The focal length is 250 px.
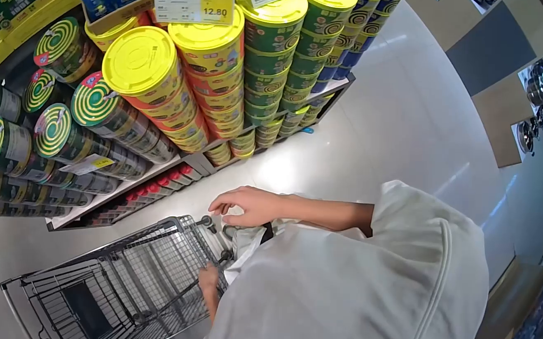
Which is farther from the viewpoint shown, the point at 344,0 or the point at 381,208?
the point at 344,0

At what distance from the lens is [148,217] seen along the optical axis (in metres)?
1.42

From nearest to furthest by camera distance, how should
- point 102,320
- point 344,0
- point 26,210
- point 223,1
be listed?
point 223,1
point 344,0
point 26,210
point 102,320

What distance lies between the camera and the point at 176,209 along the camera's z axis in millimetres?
1429

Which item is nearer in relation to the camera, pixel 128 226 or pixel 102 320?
pixel 102 320

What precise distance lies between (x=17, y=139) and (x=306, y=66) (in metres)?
0.77

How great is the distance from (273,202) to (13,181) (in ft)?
2.25

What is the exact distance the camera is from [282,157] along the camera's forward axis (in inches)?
66.15

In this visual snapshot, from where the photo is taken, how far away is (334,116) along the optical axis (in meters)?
1.78

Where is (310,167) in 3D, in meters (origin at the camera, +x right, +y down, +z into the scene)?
(0.262, -0.013, 1.683)

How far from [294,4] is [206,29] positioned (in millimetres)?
179

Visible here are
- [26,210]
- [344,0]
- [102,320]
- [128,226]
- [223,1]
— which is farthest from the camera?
[128,226]

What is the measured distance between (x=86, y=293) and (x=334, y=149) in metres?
1.71

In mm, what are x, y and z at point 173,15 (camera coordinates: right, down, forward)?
(-164, -277, 366)

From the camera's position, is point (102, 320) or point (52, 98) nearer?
point (52, 98)

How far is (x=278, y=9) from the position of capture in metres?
0.41

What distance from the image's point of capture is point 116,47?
0.35 meters

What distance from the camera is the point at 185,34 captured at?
0.38m

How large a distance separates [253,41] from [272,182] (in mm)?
1196

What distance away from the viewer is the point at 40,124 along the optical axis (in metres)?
0.41

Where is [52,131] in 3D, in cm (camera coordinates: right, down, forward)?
(-49.8, -9.0, 41.5)

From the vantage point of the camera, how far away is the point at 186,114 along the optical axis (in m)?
0.60

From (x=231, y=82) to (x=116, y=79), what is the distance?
0.25 m
